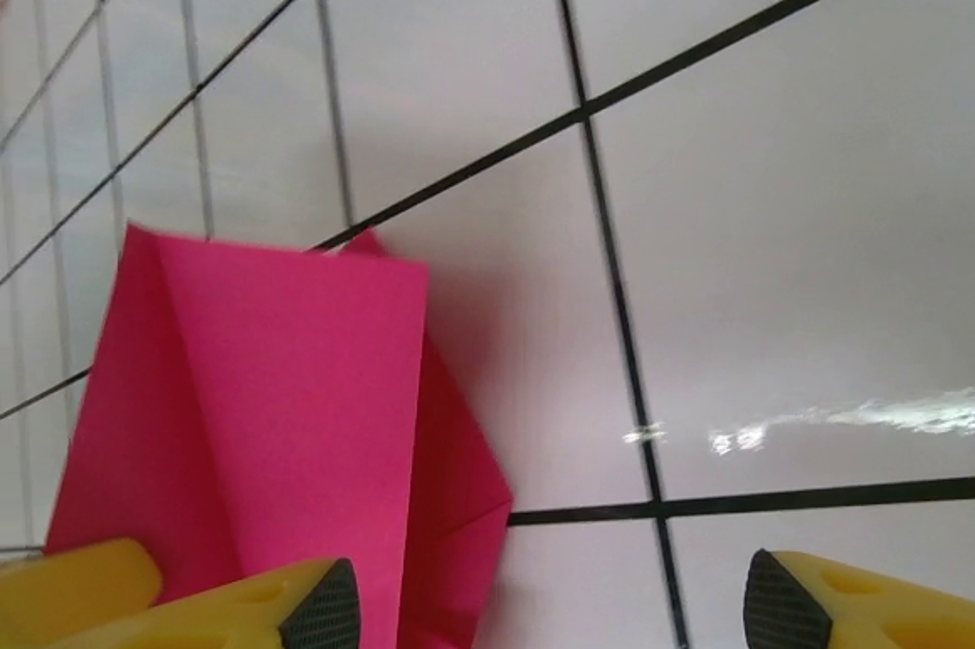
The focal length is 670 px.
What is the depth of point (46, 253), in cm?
43.7
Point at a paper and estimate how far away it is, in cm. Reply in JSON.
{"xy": [256, 404], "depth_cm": 16.3}
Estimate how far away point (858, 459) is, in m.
0.13
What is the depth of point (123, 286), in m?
0.17
